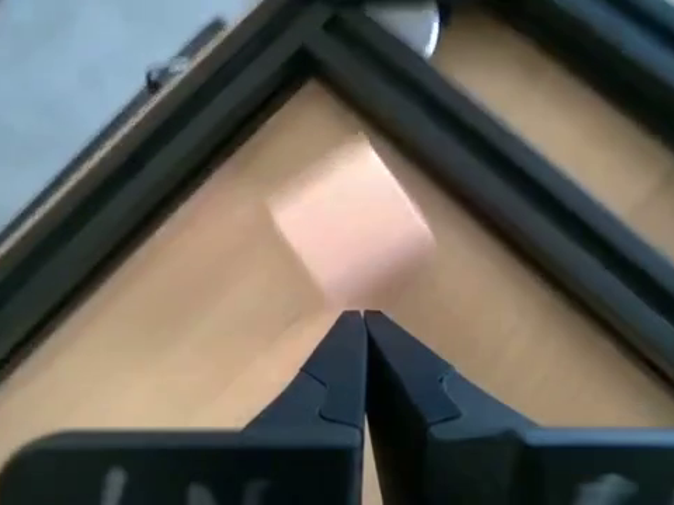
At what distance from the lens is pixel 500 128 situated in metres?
0.121

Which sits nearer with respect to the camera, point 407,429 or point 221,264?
point 407,429

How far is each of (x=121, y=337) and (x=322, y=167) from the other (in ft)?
0.268

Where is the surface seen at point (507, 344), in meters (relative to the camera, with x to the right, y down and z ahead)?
(0.045, 0.024, 0.122)

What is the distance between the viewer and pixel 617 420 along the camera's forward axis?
115 mm

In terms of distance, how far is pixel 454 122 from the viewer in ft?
0.409

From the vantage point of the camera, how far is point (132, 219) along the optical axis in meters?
0.132

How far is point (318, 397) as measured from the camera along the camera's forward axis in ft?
0.207

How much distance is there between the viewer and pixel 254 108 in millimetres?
139

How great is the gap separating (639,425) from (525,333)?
0.113ft

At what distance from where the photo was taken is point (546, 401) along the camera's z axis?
118 mm

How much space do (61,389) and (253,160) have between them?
0.309 feet

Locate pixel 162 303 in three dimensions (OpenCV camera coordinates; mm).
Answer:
(-54, 16, 138)

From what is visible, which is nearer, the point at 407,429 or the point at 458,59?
the point at 407,429

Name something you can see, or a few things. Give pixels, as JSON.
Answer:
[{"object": "pale tan wooden cube-like block", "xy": [353, 233]}]

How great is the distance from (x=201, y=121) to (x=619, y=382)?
0.134 m

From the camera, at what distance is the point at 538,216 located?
0.386ft
